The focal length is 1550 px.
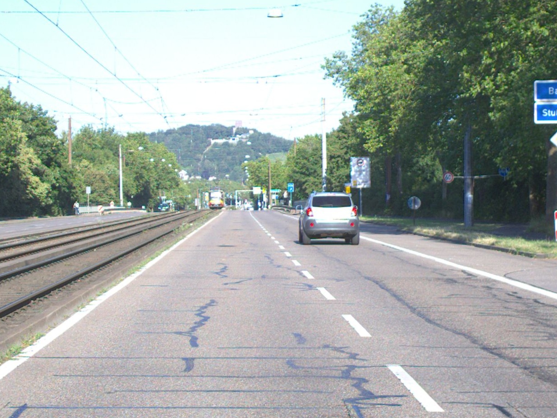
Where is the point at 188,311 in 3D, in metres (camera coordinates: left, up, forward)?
(1.20, -1.35, 20.64)

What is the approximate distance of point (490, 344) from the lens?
16373 millimetres

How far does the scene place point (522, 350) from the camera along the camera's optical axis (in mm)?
15719

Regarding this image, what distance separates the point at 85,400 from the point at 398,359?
13.2 feet

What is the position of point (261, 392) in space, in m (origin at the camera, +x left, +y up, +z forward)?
(0.13, -1.43, 12.14)

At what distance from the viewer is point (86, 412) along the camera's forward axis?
11092mm

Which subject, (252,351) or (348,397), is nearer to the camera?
(348,397)

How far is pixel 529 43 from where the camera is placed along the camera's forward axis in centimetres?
5334

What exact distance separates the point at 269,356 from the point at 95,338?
252 cm

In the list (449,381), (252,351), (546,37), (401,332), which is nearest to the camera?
(449,381)

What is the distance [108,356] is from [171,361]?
828 millimetres

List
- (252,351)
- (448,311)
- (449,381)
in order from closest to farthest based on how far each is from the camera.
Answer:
(449,381) → (252,351) → (448,311)

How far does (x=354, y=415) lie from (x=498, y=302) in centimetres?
1198

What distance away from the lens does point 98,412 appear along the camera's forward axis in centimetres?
1101

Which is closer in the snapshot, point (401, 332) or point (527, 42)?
point (401, 332)

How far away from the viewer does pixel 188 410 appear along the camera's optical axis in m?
11.1

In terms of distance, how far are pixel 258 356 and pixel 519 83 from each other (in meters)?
40.2

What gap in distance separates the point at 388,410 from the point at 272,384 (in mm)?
1677

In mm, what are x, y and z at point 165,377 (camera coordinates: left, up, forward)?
(963, -1429, 13226)

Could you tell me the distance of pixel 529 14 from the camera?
5746cm

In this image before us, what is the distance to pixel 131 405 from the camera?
11.4 m

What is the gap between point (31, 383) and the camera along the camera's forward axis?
12.7 metres

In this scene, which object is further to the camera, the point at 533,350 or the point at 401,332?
the point at 401,332
